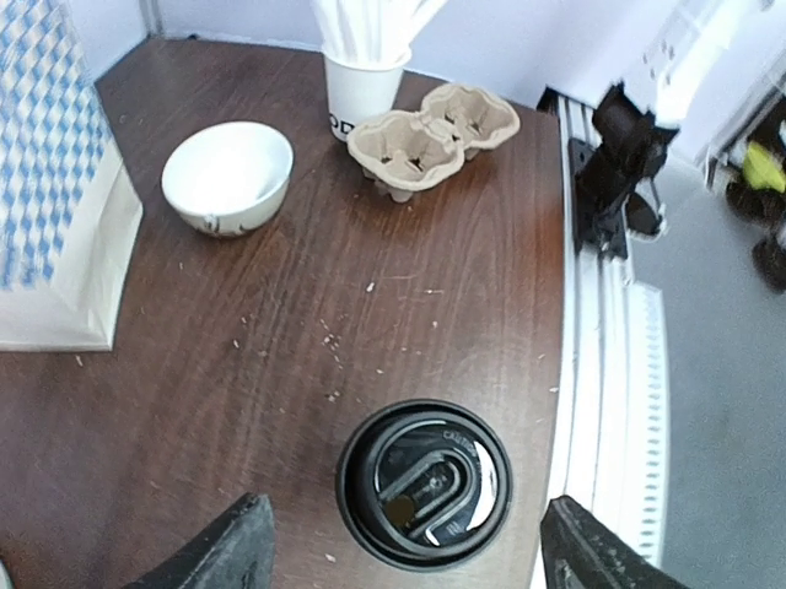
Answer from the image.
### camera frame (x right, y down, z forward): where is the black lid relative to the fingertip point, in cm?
[0.8, 3.1, 8.3]

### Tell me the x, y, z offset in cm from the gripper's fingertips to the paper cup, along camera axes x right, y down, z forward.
[-4.3, -26.6, 27.6]

